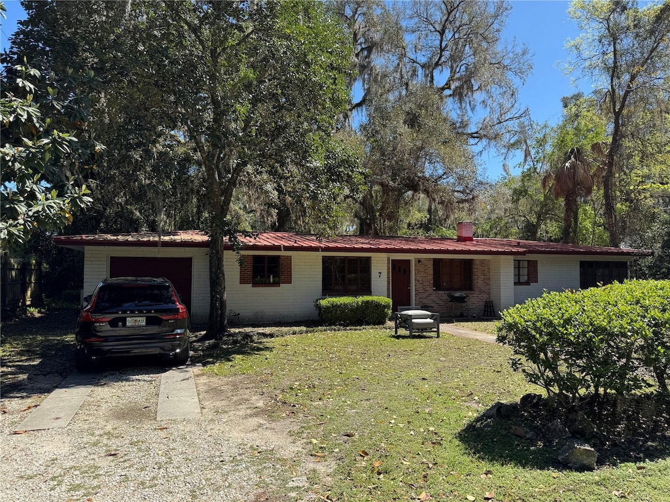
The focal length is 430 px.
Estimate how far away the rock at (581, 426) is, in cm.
444.9
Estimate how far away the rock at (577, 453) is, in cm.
381.1
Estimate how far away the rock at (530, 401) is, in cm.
516.4
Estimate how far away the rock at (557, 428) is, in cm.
438.7
